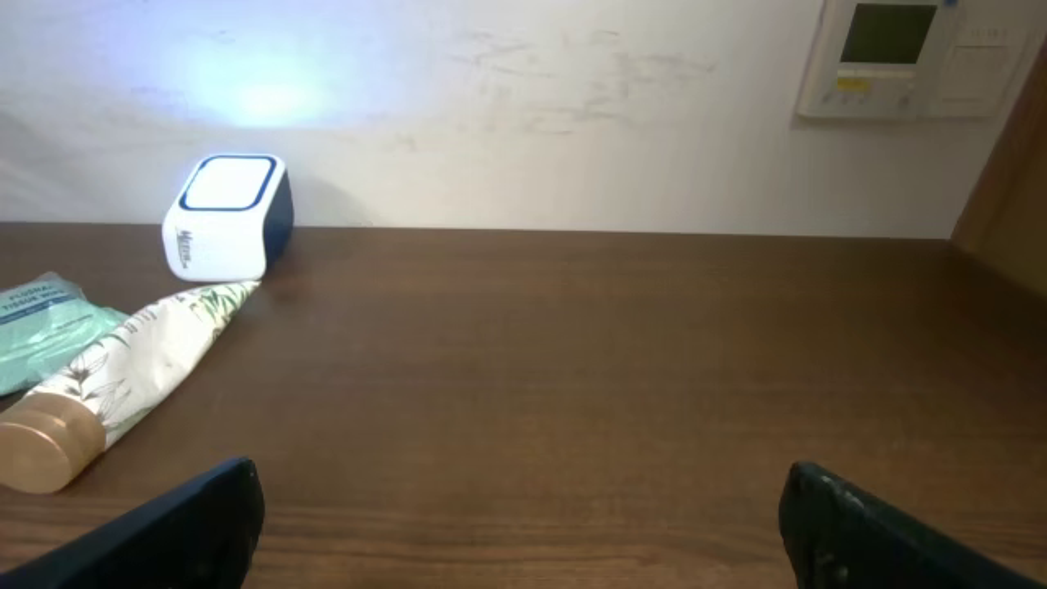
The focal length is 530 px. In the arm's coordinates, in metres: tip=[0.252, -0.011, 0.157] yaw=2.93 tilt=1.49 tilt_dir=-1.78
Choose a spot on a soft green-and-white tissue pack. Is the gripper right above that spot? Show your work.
Soft green-and-white tissue pack: at (53, 324)
Going straight down, the gripper lands: below the picture
Error right in the picture ~ -0.325 m
Error up in the picture ~ 0.240 m
Picture right, in the arm's axes = (cos(yaw), sin(yaw)) = (cos(2.93), sin(2.93)) = (-0.978, 0.210)
Picture up, in the arm's axes = (-sin(yaw), cos(yaw)) = (-0.210, -0.978)
Move = error right * picture right + error up * picture up = -0.325 * (-0.978, 0.210) + 0.240 * (-0.210, -0.978) = (0.267, -0.303) m
New position = tip + move = (0.252, -0.011) + (0.267, -0.303) = (0.519, -0.314) m
Length of the move = sqrt(0.267**2 + (-0.303)**2) = 0.404 m
Lined up (within 0.02 m)? 0.404 >= 0.02, so no
